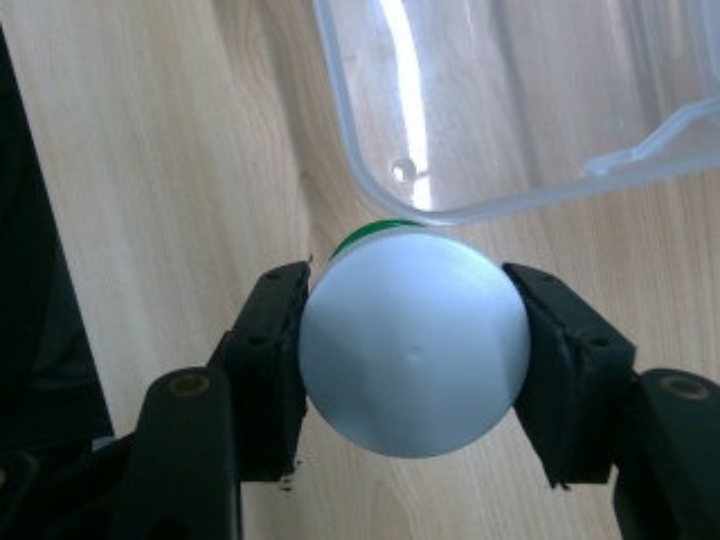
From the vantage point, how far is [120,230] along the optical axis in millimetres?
261

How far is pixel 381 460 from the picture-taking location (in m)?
0.273

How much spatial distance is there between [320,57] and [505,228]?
136mm

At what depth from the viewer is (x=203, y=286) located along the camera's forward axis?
0.867 feet

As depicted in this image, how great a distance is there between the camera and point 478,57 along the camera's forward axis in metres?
0.263

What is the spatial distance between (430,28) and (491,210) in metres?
0.103

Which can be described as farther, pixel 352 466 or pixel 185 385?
pixel 352 466

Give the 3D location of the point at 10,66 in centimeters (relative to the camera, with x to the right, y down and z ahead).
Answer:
(-21.7, -12.6, 30.2)

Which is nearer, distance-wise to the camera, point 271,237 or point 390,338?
point 390,338

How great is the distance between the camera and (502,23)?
263mm

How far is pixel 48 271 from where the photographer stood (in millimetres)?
332

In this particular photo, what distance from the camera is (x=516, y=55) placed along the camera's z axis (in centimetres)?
26.4

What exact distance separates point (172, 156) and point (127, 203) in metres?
0.035

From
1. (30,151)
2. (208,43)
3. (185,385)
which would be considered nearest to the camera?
(185,385)

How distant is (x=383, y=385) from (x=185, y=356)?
209mm

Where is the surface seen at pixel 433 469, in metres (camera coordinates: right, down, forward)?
(0.041, 0.112, 0.274)

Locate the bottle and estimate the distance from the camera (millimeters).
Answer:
(415, 338), 83 millimeters

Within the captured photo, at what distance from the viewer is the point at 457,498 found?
10.87 inches
